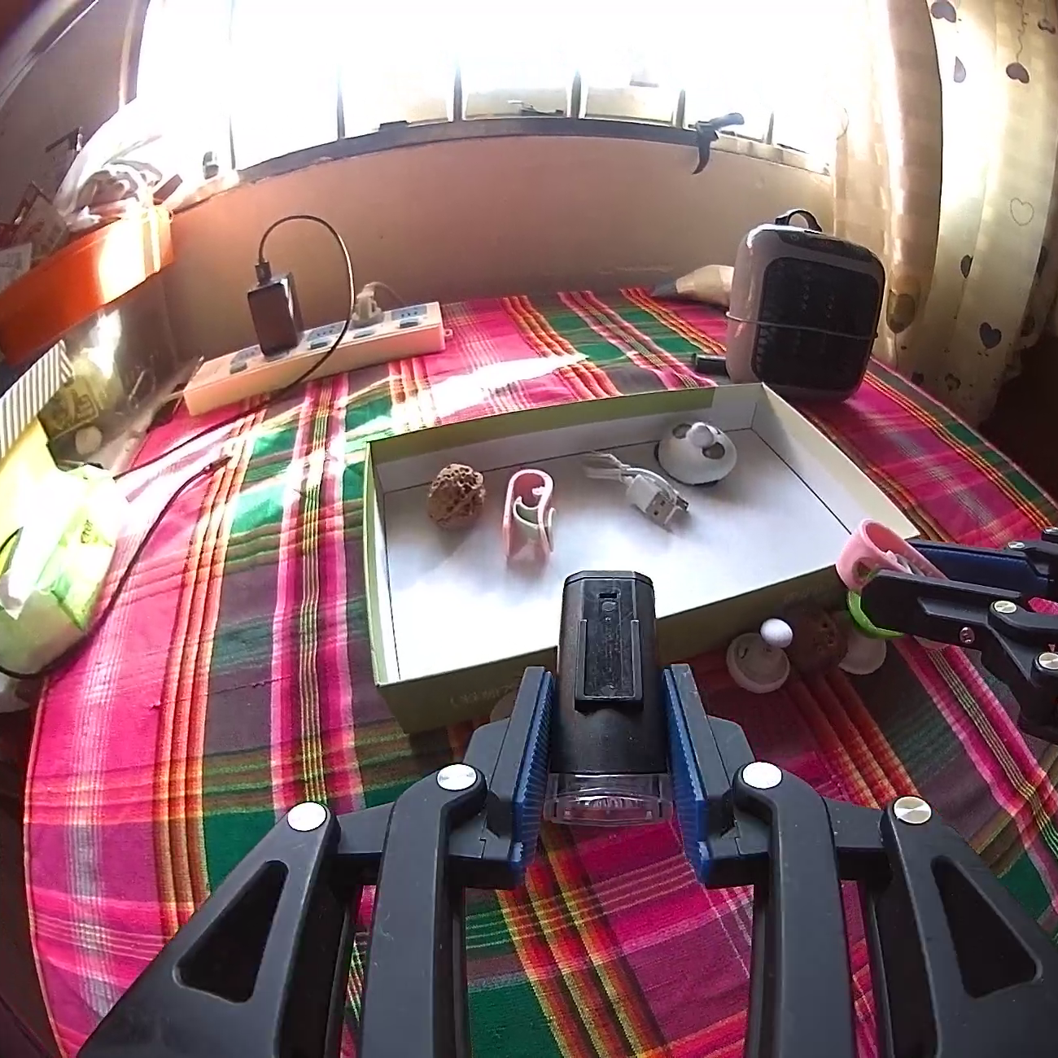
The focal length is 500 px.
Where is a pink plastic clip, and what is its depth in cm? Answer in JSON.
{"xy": [529, 514], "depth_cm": 23.4}
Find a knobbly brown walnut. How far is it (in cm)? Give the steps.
Pixel: (457, 496)
Edges: (449, 529), (462, 464)
Size in the image = √((462 - 449)² + (529 - 464)²) = 66 px
True size ≈ 3.1 cm
Distance from the camera = focal length · true size / size in the image = 500 · 3.1 / 66 = 23.5 cm
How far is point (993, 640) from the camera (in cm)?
10.1
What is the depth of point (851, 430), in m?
0.34
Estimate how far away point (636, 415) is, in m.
0.28
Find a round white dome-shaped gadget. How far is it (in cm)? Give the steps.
Pixel: (697, 452)
Edges: (656, 457), (736, 449)
Size in the image = √((736 - 656)² + (457 - 449)²) = 80 px
True size ≈ 4.5 cm
Distance from the camera = focal length · true size / size in the image = 500 · 4.5 / 80 = 28.1 cm
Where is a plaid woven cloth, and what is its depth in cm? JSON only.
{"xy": [198, 651], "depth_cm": 17.8}
